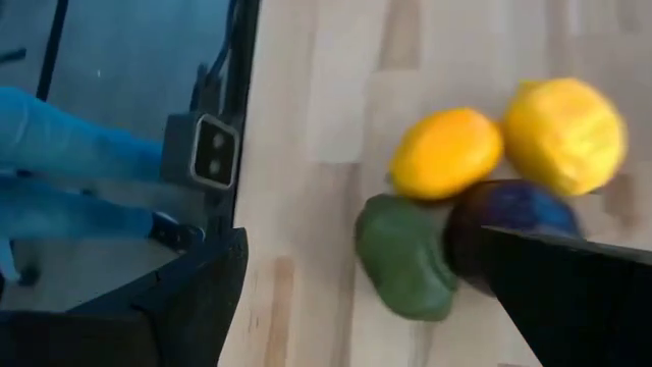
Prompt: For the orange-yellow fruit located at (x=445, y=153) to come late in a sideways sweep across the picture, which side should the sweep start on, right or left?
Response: Left

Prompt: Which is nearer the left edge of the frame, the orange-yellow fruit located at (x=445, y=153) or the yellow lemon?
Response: The orange-yellow fruit

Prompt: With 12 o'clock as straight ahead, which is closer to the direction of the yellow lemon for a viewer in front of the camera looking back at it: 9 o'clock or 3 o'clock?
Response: 9 o'clock

